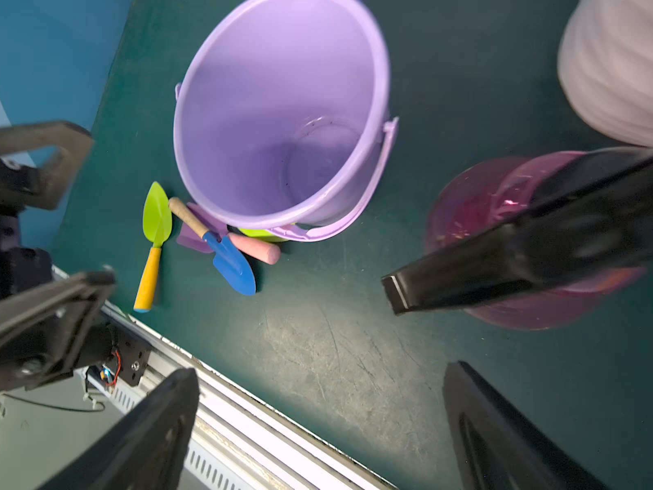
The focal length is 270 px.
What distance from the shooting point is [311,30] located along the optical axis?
26.8 cm

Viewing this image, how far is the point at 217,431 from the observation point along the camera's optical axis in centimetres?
41.5

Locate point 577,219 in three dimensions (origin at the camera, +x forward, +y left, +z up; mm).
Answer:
(102, -88, 9)

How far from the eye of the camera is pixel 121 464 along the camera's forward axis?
6.1 cm

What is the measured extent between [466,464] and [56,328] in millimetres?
185

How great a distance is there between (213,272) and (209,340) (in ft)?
0.333

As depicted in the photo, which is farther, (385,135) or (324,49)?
(324,49)

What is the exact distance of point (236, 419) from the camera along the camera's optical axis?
0.408m

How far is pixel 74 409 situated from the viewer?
513 millimetres

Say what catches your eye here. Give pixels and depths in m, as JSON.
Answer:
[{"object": "lilac bucket", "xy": [276, 85], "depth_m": 0.332}, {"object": "blue trowel", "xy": [233, 268], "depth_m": 0.425}, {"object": "lime-green trowel", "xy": [157, 217], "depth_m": 0.487}]

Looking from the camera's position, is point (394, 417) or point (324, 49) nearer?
point (324, 49)

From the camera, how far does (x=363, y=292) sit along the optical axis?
369 mm

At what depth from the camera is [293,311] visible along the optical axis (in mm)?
396

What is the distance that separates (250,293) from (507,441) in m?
0.379

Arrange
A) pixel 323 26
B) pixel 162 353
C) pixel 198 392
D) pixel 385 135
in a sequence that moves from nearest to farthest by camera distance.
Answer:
pixel 198 392, pixel 385 135, pixel 323 26, pixel 162 353

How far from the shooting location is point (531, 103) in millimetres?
331

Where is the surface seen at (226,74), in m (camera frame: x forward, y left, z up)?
(0.287, 0.111, 0.176)

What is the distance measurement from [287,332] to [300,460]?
5.95 inches
